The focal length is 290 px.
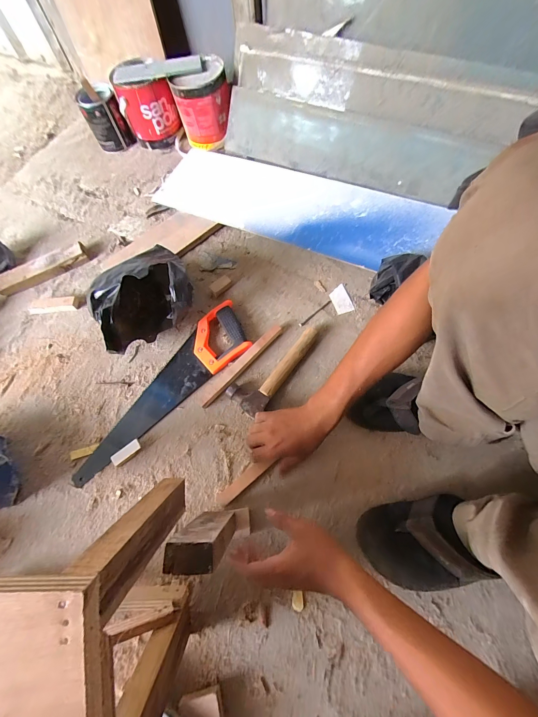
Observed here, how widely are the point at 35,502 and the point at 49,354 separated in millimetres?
293

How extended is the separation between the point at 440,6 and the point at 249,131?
470 mm

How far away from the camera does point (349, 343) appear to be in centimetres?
59.1

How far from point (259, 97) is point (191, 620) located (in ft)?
3.67

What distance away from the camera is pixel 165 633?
37.2 centimetres

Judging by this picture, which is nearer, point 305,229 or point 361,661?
point 361,661

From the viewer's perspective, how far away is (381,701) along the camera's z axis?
1.250 ft

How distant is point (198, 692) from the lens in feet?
1.26

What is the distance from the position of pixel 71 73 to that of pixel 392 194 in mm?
1350

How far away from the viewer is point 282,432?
445 mm

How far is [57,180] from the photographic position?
0.84m

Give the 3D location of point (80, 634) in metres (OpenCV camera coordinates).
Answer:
(-0.139, 0.204, 0.212)

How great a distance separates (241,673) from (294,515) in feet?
0.69

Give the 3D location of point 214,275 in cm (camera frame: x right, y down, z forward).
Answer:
(-13.0, -19.6, 67.8)

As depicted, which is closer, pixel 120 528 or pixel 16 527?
pixel 120 528

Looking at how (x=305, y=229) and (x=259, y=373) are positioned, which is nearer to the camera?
(x=259, y=373)

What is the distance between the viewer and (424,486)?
0.48 m

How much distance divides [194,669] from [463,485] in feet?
1.61

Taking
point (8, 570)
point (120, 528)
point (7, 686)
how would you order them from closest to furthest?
point (7, 686)
point (120, 528)
point (8, 570)

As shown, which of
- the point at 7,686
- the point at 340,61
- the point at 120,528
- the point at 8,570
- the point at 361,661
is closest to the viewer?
the point at 7,686

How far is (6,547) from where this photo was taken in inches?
18.85

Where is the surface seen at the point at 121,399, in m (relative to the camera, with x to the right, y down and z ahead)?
(-0.294, 0.081, 0.571)

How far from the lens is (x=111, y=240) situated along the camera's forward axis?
0.74m
